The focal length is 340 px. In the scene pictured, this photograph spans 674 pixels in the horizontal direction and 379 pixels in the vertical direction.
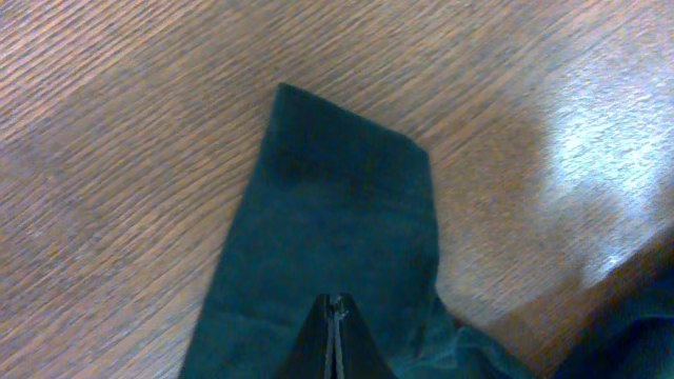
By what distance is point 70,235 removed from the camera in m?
0.131

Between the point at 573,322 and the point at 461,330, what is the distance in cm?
5.5

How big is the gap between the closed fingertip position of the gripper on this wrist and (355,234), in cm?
4.9

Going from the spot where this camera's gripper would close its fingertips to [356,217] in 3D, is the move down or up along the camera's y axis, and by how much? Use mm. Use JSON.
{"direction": "up", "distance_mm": 23}

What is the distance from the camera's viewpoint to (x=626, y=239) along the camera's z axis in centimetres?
15.6

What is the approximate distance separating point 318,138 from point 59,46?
0.103m

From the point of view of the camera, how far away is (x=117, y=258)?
0.133 m

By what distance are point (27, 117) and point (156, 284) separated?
7.9 cm

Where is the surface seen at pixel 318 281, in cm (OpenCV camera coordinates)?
(-0.8, 3.8, 14.1)

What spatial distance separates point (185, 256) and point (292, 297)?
46mm

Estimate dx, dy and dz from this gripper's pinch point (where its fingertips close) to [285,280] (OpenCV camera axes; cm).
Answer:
(-2.1, 0.3, 4.4)

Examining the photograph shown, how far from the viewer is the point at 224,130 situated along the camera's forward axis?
13.5 cm

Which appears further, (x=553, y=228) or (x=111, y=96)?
(x=553, y=228)

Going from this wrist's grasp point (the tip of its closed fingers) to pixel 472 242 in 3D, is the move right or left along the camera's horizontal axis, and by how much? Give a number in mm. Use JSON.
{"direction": "right", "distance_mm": 59}

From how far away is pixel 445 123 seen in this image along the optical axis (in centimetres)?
14.4

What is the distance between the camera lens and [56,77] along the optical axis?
12.8cm

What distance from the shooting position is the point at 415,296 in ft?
0.475

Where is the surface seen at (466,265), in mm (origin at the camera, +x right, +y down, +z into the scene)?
(55, 33, 149)

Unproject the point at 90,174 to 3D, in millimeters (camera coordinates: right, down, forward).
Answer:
(-96, -6, 131)

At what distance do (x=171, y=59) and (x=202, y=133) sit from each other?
31mm

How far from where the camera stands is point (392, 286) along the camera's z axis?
14.3 cm

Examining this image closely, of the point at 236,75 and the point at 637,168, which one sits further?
the point at 637,168

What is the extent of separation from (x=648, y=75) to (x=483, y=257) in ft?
0.366

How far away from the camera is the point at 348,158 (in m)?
0.138
